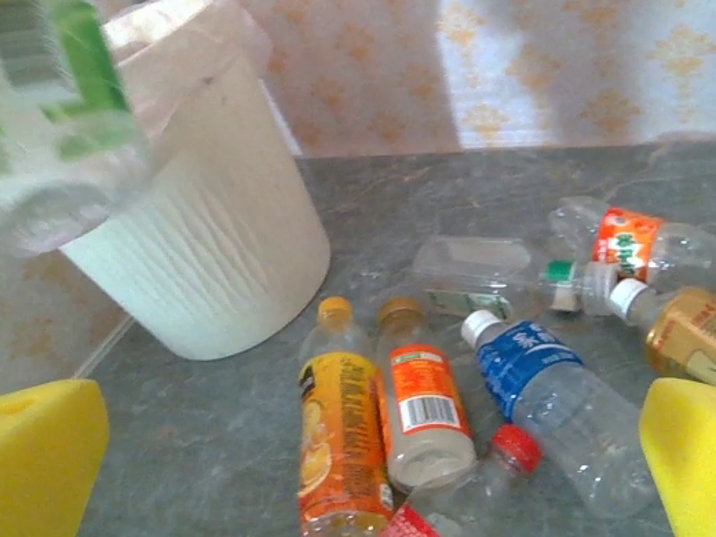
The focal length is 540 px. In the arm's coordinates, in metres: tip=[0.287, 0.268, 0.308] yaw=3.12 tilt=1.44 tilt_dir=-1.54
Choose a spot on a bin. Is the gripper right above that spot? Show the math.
Bin: pixel (201, 248)
Going straight down, the gripper lands: below the picture
Offset right in the picture ≈ -0.218 m
Offset up in the picture ≈ 0.311 m
Picture right, in the arm's axes = (cos(yaw), sin(yaw)) = (cos(3.12), sin(3.12)) = (-1.000, 0.022)
Picture up, in the arm's axes = (-sin(yaw), cos(yaw)) = (-0.022, -1.000)
Move = offset right × picture right + offset up × picture up = -0.218 × (-1.000, 0.022) + 0.311 × (-0.022, -1.000) = (0.211, -0.316) m
Goal = tip + move = (0.287, 0.268) + (0.211, -0.316) = (0.498, -0.048) m
Distance to move = √(0.211² + (-0.316)²) = 0.380 m
Lined up (within 0.02 m)? 0.380 ≥ 0.02, so no
